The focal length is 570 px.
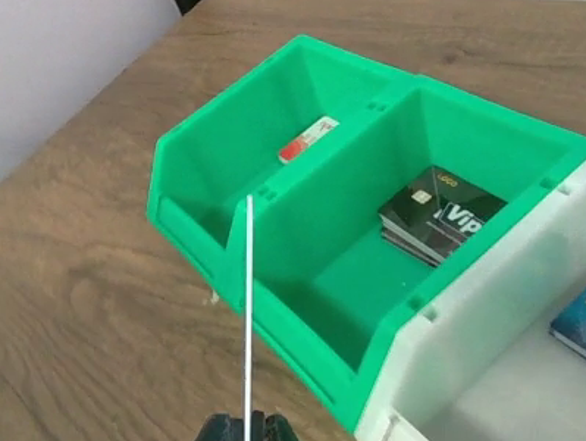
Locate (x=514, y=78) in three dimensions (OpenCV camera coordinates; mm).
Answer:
(169, -109, 462)

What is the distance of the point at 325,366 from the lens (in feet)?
0.97

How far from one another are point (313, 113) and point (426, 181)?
12.9 cm

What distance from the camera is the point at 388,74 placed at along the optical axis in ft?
1.25

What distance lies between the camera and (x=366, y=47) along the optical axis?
555mm

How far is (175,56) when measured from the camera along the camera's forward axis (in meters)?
0.67

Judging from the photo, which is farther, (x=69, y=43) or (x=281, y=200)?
(x=69, y=43)

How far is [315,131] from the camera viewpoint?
1.563ft

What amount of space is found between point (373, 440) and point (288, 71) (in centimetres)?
28.6

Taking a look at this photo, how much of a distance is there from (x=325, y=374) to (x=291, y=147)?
0.748 feet

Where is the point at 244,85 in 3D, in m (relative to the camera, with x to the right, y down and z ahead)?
(-0.037, -0.100, 0.432)

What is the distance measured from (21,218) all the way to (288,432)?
542 millimetres

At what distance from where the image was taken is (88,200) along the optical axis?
533 millimetres

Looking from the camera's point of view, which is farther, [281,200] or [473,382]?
[281,200]

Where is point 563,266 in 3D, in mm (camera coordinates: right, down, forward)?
(136, 24, 302)

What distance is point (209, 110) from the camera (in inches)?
16.65

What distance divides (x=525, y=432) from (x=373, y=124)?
18.6 cm

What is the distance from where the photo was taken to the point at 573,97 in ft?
1.41

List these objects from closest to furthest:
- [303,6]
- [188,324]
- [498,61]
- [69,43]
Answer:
[188,324], [498,61], [303,6], [69,43]

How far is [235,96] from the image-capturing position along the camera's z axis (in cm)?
43.1

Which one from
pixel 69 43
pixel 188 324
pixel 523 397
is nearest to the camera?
pixel 523 397

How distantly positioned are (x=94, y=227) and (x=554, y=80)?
0.39 meters

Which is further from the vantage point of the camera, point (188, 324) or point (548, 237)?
point (188, 324)
